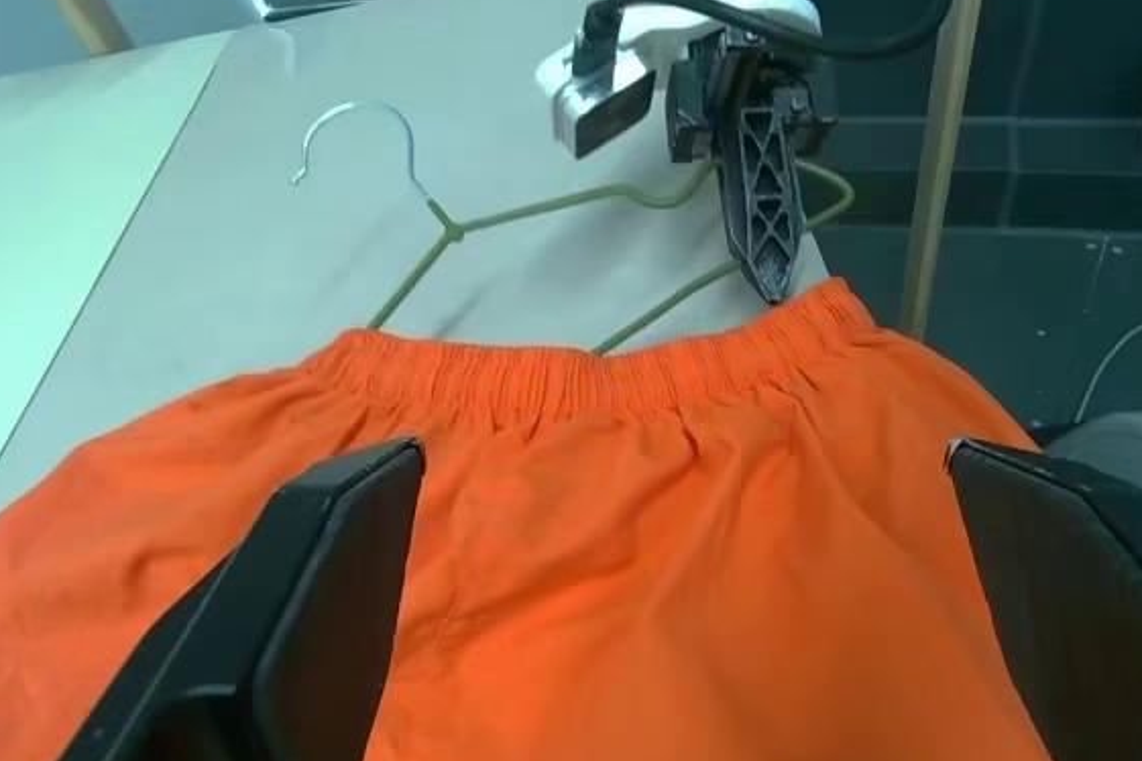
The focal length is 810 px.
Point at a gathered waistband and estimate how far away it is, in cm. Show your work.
Pixel: (509, 383)
Edges: (345, 388), (857, 333)
Apparent span = √((857 − 345)² + (388 − 333)²) = 515 px
Real span ≈ 20.6 cm
Distance = focal length × real span ÷ apparent span = 810 × 20.6 ÷ 515 = 32.4 cm
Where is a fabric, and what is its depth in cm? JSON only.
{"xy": [695, 627], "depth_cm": 25.1}
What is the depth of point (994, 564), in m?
0.095
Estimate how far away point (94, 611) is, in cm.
28.6
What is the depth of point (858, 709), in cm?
22.9
